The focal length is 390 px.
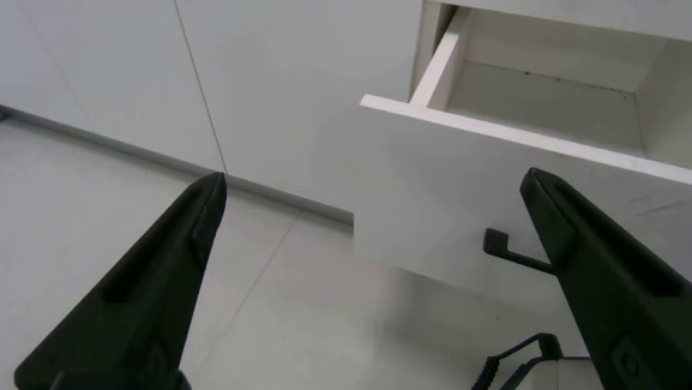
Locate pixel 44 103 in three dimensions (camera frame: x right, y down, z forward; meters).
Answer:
(-0.715, -0.216, 0.941)

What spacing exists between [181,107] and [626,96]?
786mm

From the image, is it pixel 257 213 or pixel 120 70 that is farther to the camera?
pixel 257 213

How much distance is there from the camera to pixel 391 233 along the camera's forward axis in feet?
1.391

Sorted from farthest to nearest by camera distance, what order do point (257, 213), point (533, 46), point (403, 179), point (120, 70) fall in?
point (257, 213) → point (120, 70) → point (533, 46) → point (403, 179)

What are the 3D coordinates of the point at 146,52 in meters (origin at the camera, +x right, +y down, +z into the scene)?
(-0.353, -0.253, 0.705)

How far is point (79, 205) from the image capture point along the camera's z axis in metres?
0.919

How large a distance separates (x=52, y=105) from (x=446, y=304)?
1.005 m

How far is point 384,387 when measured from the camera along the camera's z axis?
656 mm

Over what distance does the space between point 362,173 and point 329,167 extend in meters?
0.347

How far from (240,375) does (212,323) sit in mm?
115

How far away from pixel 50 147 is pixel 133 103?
1.393ft

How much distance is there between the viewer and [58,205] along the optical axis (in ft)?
3.016

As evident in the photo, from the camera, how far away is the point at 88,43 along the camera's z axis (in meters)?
0.750

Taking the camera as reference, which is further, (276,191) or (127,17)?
(276,191)

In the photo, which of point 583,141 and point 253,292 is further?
point 253,292

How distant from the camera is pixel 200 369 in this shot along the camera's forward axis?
26.75 inches

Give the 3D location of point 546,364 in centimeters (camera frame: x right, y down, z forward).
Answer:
(25.9, 21.9, 49.3)

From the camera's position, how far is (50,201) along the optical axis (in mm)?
930

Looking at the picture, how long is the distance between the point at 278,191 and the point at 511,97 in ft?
1.708

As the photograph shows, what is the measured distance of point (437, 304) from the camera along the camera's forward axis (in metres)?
0.762

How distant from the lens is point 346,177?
0.725 m

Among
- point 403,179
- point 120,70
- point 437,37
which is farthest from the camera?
point 120,70
